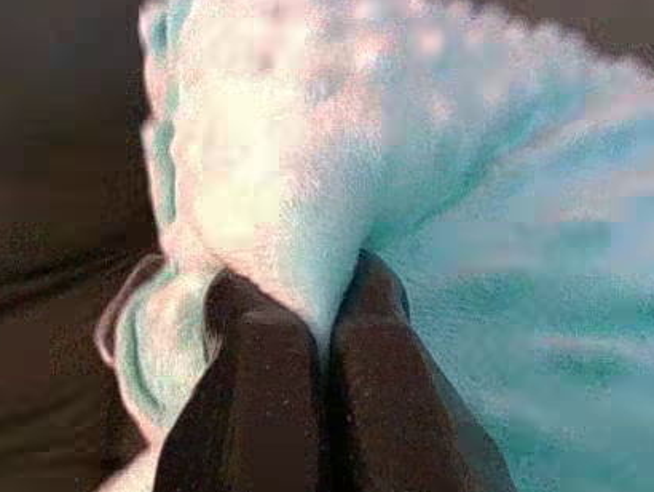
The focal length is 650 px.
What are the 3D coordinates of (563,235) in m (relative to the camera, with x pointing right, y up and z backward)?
(0.045, 0.002, -0.128)

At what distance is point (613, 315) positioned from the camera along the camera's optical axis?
0.120 m

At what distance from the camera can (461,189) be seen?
13.2cm

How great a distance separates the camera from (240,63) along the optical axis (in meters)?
0.127

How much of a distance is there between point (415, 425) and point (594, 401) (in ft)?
0.189

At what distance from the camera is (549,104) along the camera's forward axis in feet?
0.530

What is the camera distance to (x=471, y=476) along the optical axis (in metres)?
0.062

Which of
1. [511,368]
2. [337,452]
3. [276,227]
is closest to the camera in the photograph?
[337,452]

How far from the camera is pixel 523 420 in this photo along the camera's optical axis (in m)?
0.105

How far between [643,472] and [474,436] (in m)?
0.052

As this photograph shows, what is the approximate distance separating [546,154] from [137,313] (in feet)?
0.306

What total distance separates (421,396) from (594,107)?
125 millimetres

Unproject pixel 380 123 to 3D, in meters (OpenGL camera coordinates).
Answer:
(0.009, 0.021, -0.112)

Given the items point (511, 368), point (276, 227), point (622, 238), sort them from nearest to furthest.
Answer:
point (276, 227) < point (511, 368) < point (622, 238)

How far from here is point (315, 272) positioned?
0.085m

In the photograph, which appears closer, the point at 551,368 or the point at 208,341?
the point at 208,341

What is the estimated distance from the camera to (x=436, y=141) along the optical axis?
124 millimetres

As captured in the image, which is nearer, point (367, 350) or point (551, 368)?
point (367, 350)

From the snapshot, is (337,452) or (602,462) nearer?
(337,452)

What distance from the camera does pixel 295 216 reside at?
0.294ft

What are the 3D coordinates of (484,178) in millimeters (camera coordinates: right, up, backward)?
(32, 14, -137)

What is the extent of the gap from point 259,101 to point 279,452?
69 millimetres
